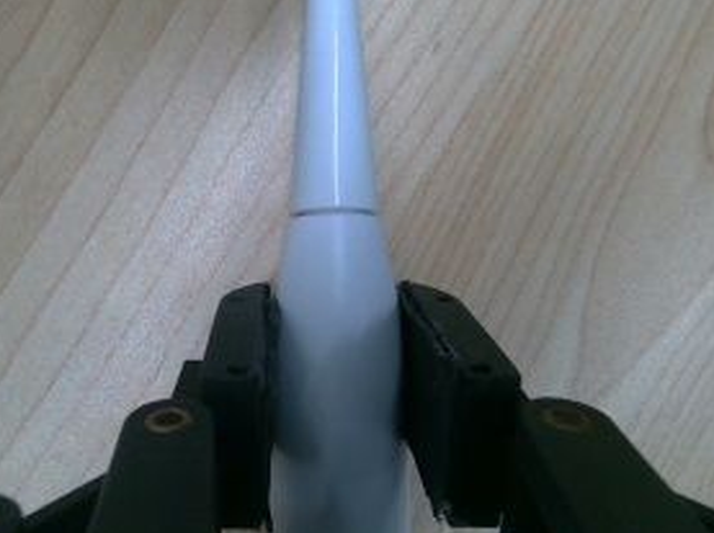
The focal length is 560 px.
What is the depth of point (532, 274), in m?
0.11
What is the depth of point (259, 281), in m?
0.11
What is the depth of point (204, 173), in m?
0.11
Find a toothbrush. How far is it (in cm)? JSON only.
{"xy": [341, 511], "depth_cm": 8.0}
